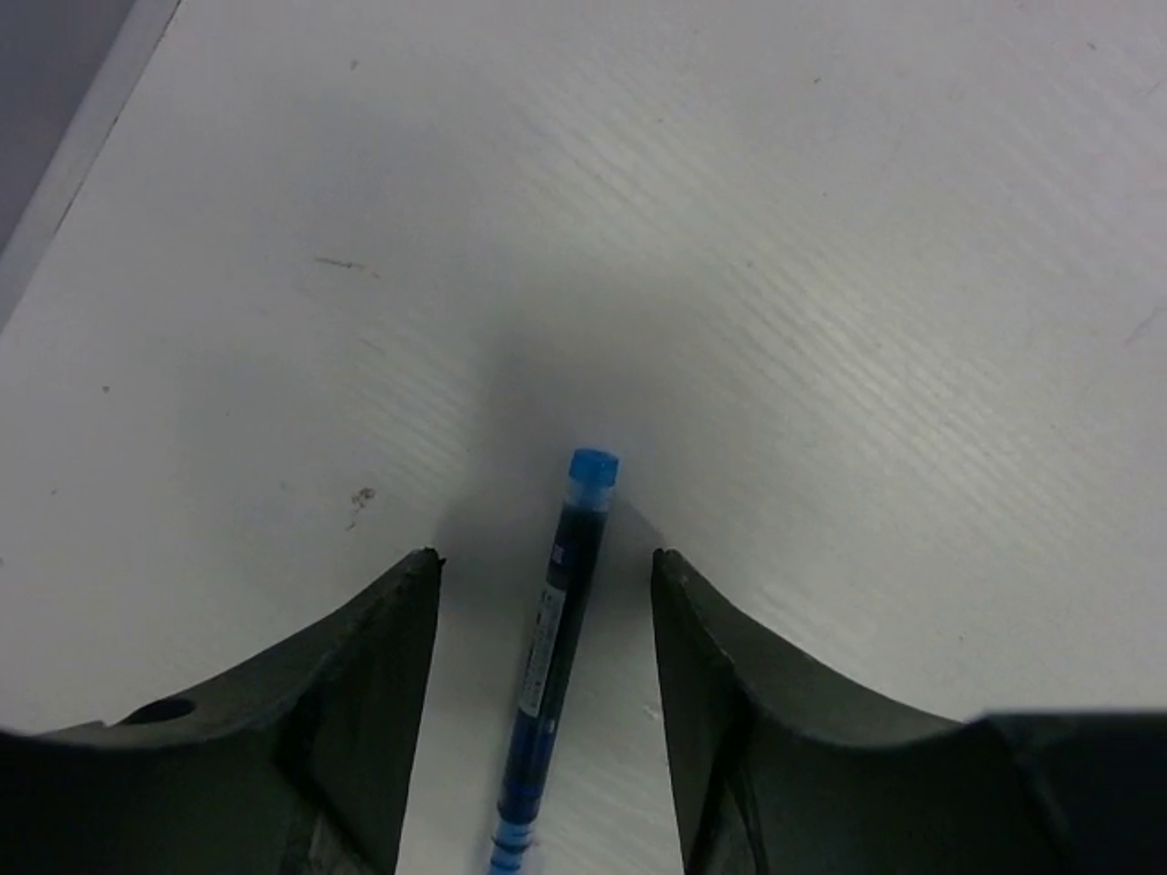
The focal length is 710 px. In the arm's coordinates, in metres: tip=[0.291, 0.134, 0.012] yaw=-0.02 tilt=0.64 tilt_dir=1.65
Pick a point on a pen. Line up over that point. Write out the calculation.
Pen: pixel (553, 657)
Spot straight below the gripper: (555, 560)
Offset right in the image ~ -0.001 m
Offset up in the image ~ -0.021 m
Image right, in the arm's axes = (cos(yaw), sin(yaw)) = (cos(-0.02), sin(-0.02)) = (1.000, -0.020)
Image up, in the arm's axes = (-sin(yaw), cos(yaw)) = (0.020, 1.000)
Move = offset right * image right + offset up * image up = -0.001 * (1.000, -0.020) + (-0.021) * (0.020, 1.000) = (-0.001, -0.021) m
New position = tip + move = (0.291, 0.134) + (-0.001, -0.021) = (0.290, 0.113) m
Distance to move = sqrt((-0.001)**2 + (-0.021)**2) = 0.021 m
Lined up already (within 0.02 m)? 0.021 >= 0.02, so no
